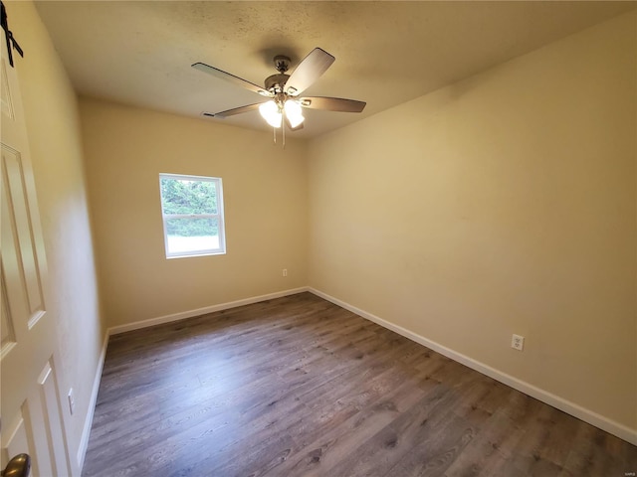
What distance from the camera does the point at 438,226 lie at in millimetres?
2441

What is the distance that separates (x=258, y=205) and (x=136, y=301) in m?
1.86

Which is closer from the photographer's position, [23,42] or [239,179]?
[23,42]

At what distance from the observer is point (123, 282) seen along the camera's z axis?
287 cm

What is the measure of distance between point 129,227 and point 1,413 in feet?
8.73

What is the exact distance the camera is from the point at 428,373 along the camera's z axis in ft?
7.30

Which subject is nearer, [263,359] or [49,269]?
[49,269]

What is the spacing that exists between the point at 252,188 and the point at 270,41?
83.1 inches

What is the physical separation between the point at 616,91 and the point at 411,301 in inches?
82.7

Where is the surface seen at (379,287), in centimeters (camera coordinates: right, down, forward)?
(73, 59, 310)

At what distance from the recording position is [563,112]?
169cm

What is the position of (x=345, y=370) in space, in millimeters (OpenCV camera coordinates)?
(239, 1153, 2264)

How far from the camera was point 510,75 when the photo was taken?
190 centimetres

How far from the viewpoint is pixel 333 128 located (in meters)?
3.47

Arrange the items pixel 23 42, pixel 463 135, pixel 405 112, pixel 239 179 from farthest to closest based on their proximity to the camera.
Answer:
pixel 239 179
pixel 405 112
pixel 463 135
pixel 23 42

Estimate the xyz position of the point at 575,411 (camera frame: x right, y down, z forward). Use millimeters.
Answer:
(1734, 1170, 1745)

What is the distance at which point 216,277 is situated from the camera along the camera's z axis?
136 inches

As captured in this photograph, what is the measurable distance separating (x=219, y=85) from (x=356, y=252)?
7.65 feet

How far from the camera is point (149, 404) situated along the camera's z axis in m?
1.85

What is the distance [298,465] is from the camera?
1.43m

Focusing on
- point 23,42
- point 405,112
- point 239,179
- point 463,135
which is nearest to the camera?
point 23,42

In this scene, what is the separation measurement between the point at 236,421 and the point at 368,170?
8.86ft

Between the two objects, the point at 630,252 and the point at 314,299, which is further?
the point at 314,299
